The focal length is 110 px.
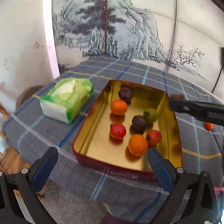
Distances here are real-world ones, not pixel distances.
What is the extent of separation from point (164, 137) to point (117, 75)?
33.0 centimetres

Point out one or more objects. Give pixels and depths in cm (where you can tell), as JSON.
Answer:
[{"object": "orange", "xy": [138, 145], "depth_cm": 16.9}, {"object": "green tissue pack", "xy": [67, 99], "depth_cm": 20.7}, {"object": "dark brown fruit", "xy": [140, 122], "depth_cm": 21.7}, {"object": "green tomato", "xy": [152, 115], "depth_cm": 22.8}, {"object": "checked tablecloth", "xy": [43, 136], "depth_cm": 19.3}, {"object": "wooden chair", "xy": [10, 161]}]

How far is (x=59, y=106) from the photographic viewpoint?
0.20 metres

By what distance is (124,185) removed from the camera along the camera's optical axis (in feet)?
0.47

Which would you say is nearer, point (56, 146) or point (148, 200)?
point (148, 200)

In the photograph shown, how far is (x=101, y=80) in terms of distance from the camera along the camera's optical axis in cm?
39.8

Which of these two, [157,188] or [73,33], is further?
[73,33]

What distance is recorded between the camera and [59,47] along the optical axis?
2.466 ft

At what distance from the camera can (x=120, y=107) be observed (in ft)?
0.78

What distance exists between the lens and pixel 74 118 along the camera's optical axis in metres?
0.23

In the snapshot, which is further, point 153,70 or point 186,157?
point 153,70

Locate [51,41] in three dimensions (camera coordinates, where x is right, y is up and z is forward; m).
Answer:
(-0.538, 0.667, 0.709)

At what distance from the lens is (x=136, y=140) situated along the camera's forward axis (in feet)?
0.57

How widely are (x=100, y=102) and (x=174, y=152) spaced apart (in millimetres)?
192

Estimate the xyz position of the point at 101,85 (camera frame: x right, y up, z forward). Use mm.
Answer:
(-36, 94, 366)

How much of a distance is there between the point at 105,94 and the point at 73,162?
181 mm

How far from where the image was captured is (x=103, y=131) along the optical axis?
0.720 ft

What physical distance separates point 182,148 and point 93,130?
0.695 feet
